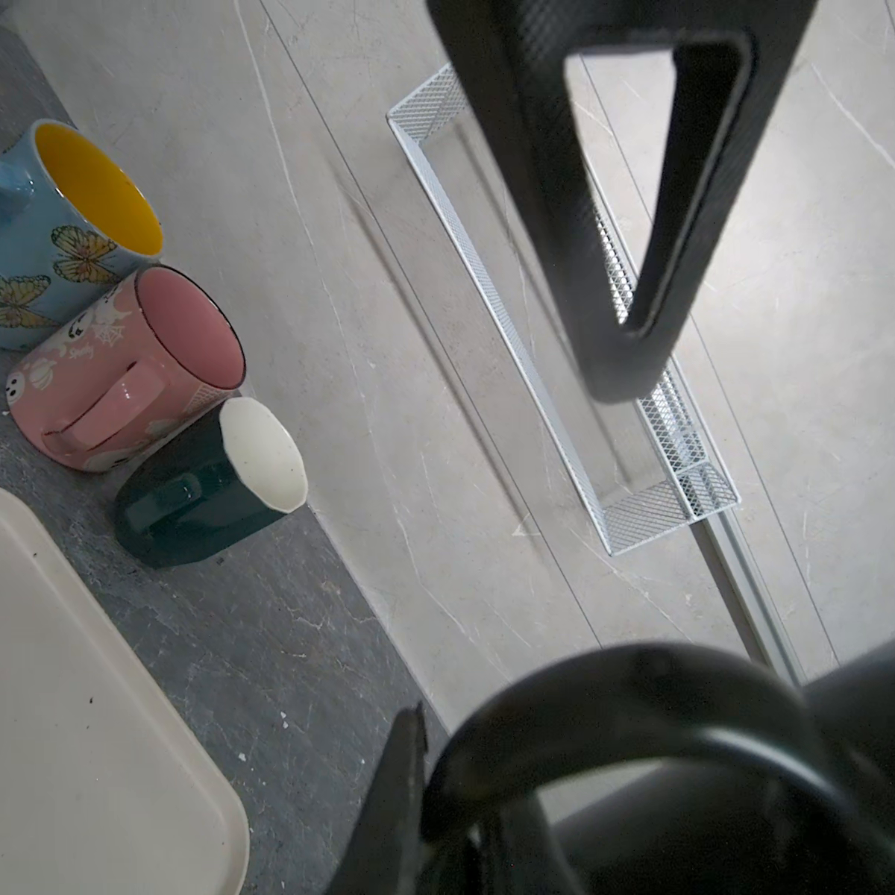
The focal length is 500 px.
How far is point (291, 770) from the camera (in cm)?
39.2
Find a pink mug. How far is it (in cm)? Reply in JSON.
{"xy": [142, 362], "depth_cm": 27.8}
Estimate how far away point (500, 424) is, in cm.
59.5
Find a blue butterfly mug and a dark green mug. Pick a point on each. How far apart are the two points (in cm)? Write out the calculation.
Blue butterfly mug: at (13, 234), depth ≈ 28.0 cm
Dark green mug: at (222, 479), depth ≈ 31.0 cm
Gap in the image plane ≈ 16.6 cm
Depth gap = 31.0 − 28.0 = 3.0 cm
Straight-line distance = √(gap in the image plane² + depth gap²) = √(16.6² + 3.0²) = 16.9 cm
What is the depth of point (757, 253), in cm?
53.1
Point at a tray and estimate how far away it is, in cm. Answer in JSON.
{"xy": [28, 772], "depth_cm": 24.1}
